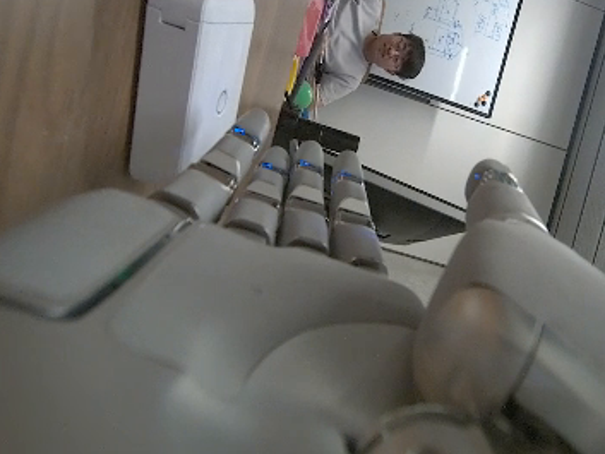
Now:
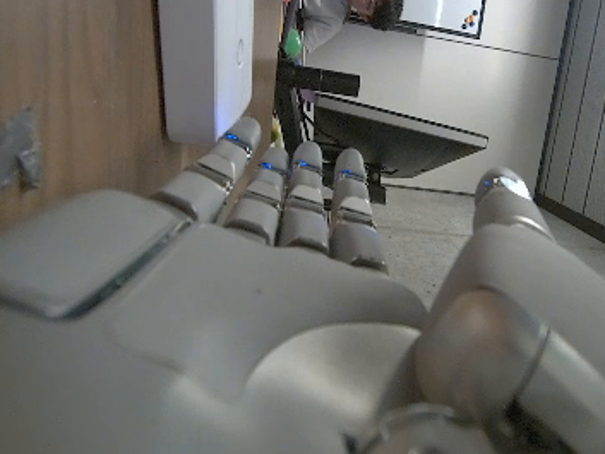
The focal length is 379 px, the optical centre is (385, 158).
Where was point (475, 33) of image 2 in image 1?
[487, 112]
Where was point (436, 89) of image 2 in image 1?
[442, 160]
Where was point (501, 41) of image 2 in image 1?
[511, 125]
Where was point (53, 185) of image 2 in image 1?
out of view
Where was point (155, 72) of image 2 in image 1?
[127, 109]
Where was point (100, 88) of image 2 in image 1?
[55, 118]
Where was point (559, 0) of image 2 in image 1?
[571, 95]
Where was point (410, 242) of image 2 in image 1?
hidden
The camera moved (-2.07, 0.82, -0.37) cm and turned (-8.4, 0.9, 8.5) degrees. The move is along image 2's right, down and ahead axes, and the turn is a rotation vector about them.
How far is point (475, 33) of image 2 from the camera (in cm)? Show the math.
Same point in image 1: (487, 112)
Lens distortion: small, but non-square pixels can throw off triangulation
Depth by eye ≈ 205.5 cm
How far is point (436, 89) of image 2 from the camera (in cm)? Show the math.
Same point in image 1: (442, 160)
Lens distortion: small
Corrected for the turn = (442, 160) rotated by (8.4, -0.9, -8.5) degrees = (432, 96)
Parallax in y = 96 - 89 = 7 px, too small to triangulate
Depth by eye ≈ 219.8 cm
